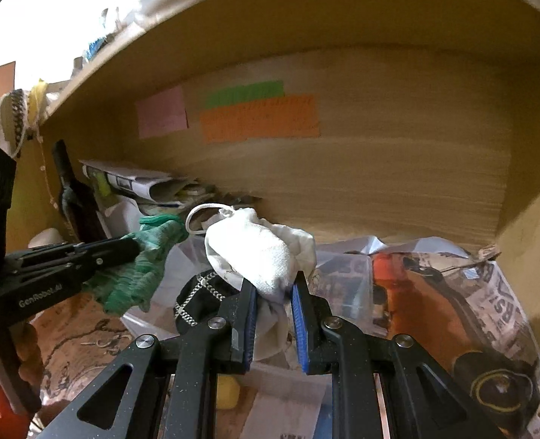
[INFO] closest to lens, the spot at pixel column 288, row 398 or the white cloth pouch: white cloth pouch
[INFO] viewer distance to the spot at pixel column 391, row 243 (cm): 34.4
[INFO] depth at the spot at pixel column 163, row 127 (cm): 40.7
